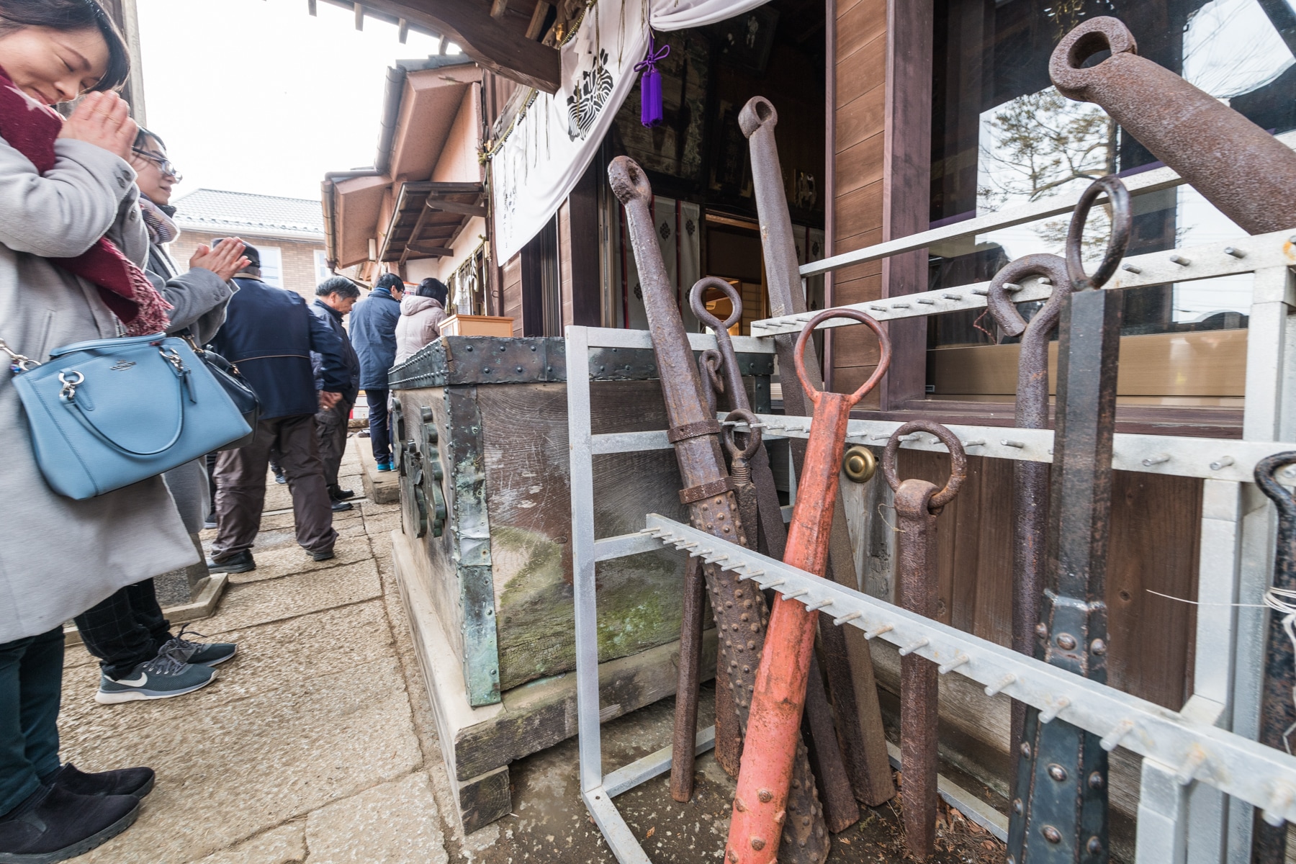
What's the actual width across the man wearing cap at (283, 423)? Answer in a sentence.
The man wearing cap at (283, 423) is approximately 0.57 m in width.

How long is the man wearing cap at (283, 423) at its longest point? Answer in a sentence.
Based on the photo, the length of the man wearing cap at (283, 423) is estimated at 1.46 m.

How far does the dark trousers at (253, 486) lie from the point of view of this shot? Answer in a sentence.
In camera coordinates, the dark trousers at (253, 486) has a depth of 2.69 m.

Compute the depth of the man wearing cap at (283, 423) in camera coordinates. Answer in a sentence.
In camera coordinates, the man wearing cap at (283, 423) has a depth of 2.81 m.

